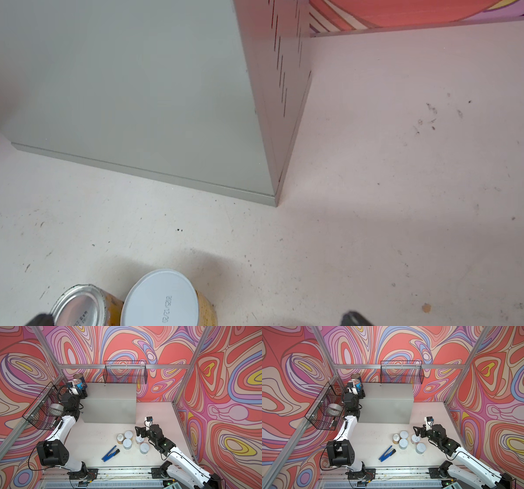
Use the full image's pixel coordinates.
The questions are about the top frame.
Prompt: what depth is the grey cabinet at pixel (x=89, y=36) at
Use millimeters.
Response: 219

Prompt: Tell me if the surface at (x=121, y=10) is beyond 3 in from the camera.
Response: Yes.

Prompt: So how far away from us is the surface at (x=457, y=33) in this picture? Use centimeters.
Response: 48.1

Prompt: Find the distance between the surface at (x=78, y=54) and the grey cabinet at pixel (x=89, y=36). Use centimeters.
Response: 3.1

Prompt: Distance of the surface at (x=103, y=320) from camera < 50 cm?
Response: Yes.

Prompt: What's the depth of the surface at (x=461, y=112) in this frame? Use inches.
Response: 15.9

